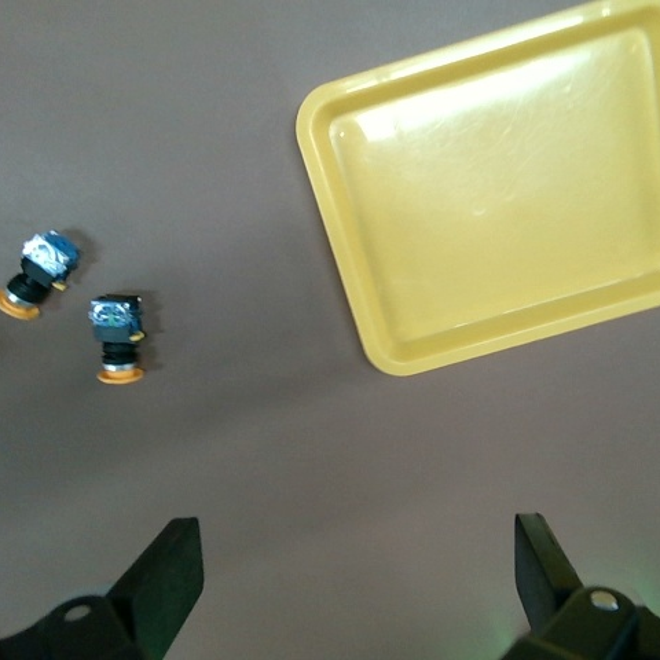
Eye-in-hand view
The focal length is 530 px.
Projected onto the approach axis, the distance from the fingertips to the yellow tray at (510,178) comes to 33.8 centimetres.
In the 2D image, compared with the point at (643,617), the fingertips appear higher.
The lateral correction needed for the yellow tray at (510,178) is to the right.
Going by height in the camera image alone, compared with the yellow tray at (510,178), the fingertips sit lower.
